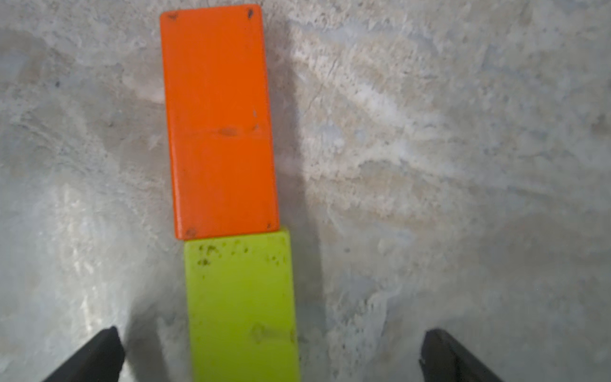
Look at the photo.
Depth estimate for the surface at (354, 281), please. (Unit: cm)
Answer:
Approximately 10.9 cm
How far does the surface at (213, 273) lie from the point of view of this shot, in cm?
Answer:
Approximately 8.8 cm
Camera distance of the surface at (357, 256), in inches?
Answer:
Approximately 4.3 in
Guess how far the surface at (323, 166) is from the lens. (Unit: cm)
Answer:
Approximately 10.6 cm
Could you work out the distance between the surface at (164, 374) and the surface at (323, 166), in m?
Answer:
Approximately 0.081 m
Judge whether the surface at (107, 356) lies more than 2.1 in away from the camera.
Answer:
Yes
